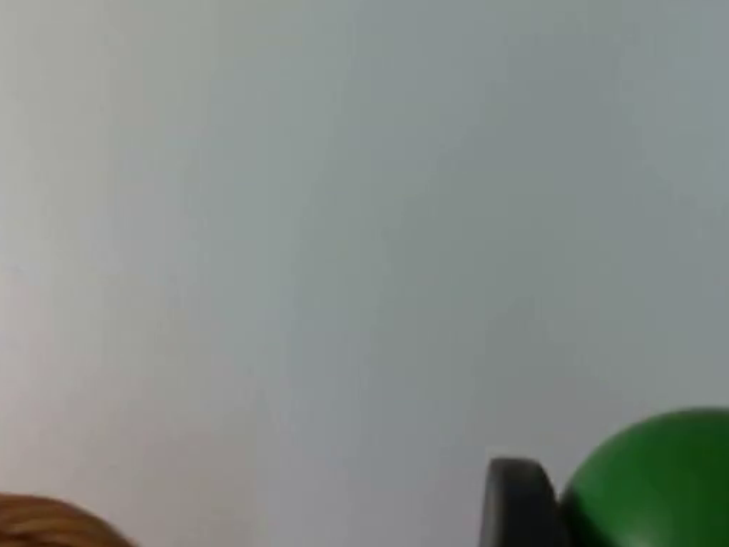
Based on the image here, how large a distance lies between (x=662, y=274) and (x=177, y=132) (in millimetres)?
197

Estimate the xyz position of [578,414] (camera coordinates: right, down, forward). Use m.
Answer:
(0.076, 0.050, 0.307)

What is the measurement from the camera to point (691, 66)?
1.070 feet

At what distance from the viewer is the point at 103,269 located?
349mm

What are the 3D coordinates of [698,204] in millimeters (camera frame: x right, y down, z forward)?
(120, -25, 316)

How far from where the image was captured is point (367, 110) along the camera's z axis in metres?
0.34

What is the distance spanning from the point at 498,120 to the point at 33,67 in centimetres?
19.7

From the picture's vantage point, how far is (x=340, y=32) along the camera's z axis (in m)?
0.35

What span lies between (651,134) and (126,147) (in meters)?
0.21

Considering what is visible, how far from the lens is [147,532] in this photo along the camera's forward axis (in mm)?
320

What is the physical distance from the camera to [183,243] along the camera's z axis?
34.6cm

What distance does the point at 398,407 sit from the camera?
0.32m

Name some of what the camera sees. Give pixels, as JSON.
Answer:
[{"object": "green ball", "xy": [699, 506]}, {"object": "basket", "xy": [30, 536]}]

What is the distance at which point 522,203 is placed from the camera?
327 millimetres

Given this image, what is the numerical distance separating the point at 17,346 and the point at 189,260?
0.249 feet
